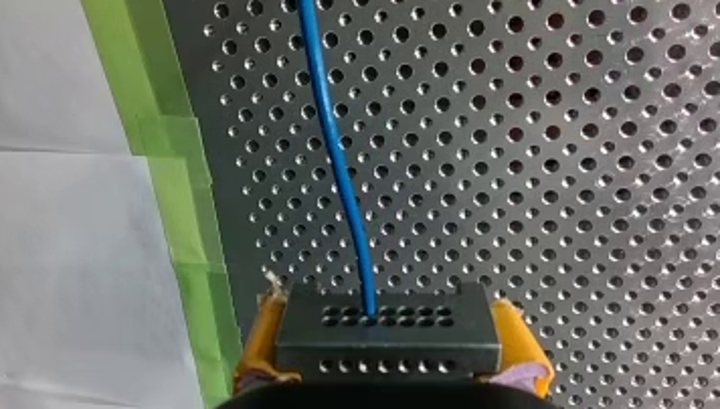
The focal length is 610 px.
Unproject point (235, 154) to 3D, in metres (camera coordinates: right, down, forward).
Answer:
(-0.079, -0.031, 0.390)

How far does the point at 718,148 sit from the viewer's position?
1.079 ft

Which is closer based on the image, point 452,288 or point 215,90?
point 215,90

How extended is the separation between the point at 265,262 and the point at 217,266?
3.7 centimetres

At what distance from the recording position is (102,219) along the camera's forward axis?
439 millimetres

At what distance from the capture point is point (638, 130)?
1.092 feet

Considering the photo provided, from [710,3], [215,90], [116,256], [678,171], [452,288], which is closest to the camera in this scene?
[710,3]

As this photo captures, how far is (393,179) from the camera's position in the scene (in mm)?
375

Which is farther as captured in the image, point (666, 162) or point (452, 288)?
point (452, 288)

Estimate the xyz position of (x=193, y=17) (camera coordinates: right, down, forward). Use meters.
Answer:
(-0.094, -0.106, 0.355)

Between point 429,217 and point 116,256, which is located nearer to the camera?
point 429,217

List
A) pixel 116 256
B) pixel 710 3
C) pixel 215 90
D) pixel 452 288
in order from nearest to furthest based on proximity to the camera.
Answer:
pixel 710 3
pixel 215 90
pixel 452 288
pixel 116 256

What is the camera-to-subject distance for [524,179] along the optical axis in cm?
35.8

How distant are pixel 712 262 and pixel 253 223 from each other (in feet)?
0.944

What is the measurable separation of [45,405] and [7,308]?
11.7 cm

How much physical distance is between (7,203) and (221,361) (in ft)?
0.634

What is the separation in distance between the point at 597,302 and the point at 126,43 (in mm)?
331

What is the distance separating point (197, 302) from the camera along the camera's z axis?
1.487ft

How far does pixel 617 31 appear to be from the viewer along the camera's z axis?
0.315 meters

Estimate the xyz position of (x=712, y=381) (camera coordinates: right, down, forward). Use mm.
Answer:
(235, 118, 396)

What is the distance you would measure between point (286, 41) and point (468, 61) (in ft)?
0.336

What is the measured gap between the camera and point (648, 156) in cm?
33.8

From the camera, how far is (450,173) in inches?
14.50
